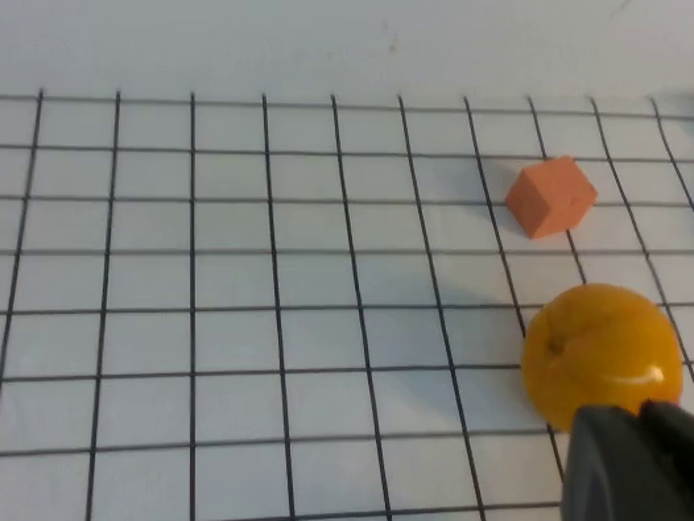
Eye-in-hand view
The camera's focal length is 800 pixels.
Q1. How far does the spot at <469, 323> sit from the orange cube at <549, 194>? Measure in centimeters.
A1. 10.3cm.

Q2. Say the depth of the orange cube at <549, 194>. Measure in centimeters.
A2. 52.9cm.

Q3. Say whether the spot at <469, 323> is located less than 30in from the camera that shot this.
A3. Yes.

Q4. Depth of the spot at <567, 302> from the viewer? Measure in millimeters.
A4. 438mm.

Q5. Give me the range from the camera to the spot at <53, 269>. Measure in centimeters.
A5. 48.2cm.

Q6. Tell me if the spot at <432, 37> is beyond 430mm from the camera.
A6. Yes.

